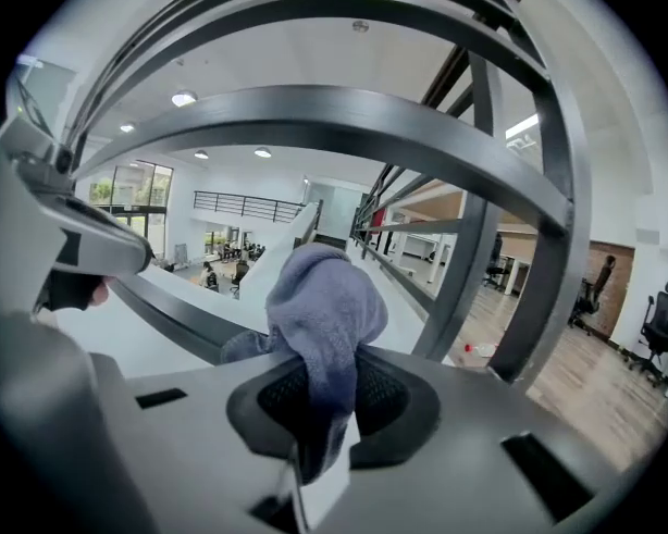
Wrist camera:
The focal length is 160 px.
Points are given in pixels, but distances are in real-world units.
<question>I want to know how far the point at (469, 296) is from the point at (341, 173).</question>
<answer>Estimated: 6.59 m.</answer>
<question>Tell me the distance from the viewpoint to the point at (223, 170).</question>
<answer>Maybe 6.14 m.</answer>
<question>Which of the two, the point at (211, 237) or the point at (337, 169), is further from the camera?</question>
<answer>The point at (211, 237) is the farther one.</answer>
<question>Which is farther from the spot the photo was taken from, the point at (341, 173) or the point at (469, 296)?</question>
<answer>Looks like the point at (341, 173).</answer>
